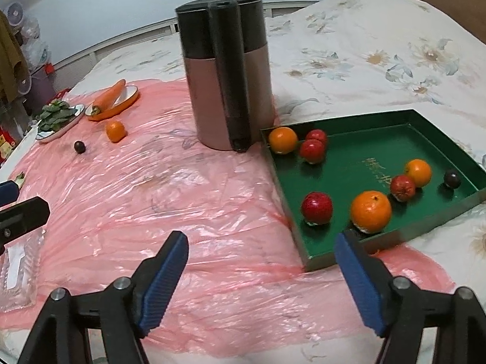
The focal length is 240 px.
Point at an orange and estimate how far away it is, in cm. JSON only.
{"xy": [370, 209], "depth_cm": 21.9}
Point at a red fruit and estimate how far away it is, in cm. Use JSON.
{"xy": [315, 207], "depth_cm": 23.5}
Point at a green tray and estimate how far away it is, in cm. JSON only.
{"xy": [370, 149], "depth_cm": 34.7}
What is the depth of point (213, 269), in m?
0.21
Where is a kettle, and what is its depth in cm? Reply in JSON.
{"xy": [223, 33], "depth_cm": 22.8}
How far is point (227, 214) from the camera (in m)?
0.26
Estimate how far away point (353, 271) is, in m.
0.09
